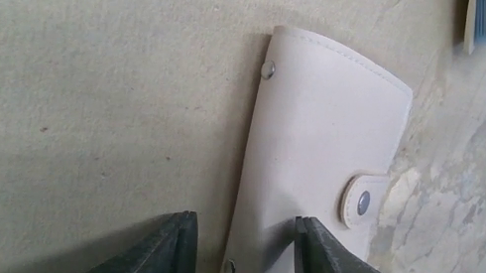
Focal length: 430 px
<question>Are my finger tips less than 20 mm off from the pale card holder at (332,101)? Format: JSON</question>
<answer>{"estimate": false}</answer>
